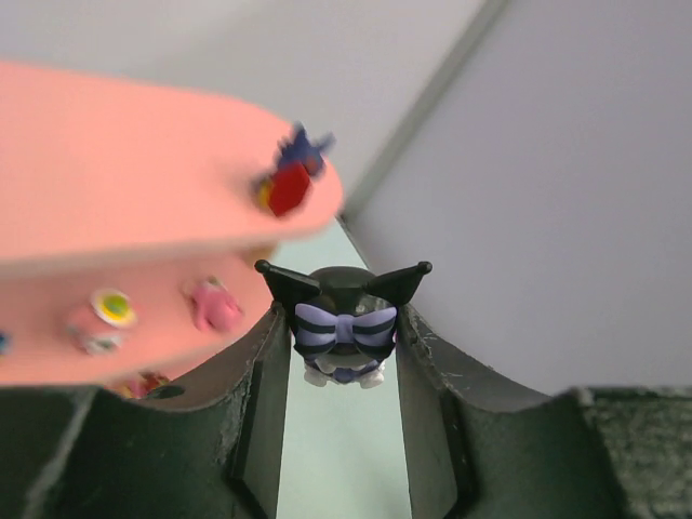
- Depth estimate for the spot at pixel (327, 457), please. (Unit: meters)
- 0.611 meters.
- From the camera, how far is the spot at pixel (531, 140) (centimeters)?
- 75.3 centimeters.
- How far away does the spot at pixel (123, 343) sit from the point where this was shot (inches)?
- 14.7 inches.
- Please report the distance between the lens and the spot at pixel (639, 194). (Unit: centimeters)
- 63.8 centimeters.
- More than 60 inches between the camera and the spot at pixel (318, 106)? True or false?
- False.
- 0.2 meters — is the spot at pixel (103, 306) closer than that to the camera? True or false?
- False.
